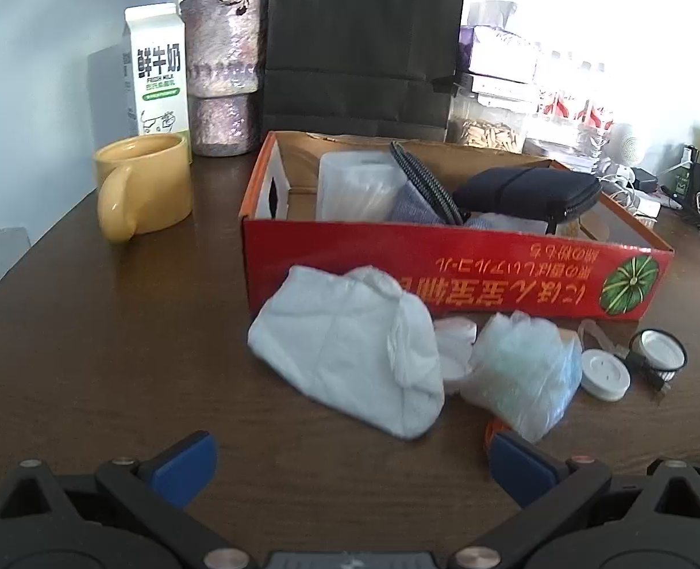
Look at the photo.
Relative to the camera, is the surface at (x=500, y=114) farther off than the surface at (x=291, y=152)? Write 1 for yes and 0 for no.

1

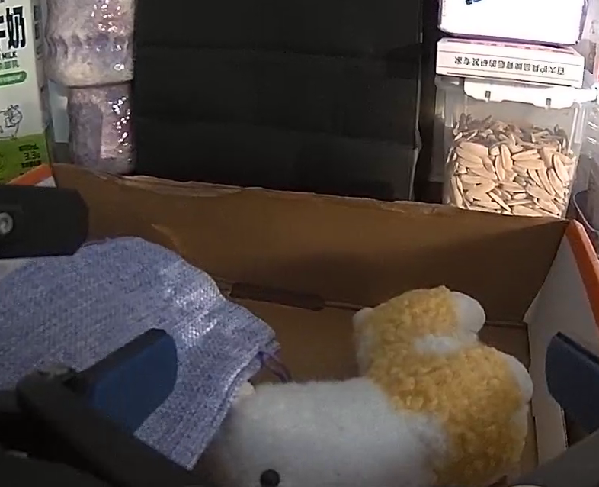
Relative to the camera, is the surface at (x=106, y=383) farther off than the surface at (x=535, y=114)? Write 1 for yes and 0 for no.

0

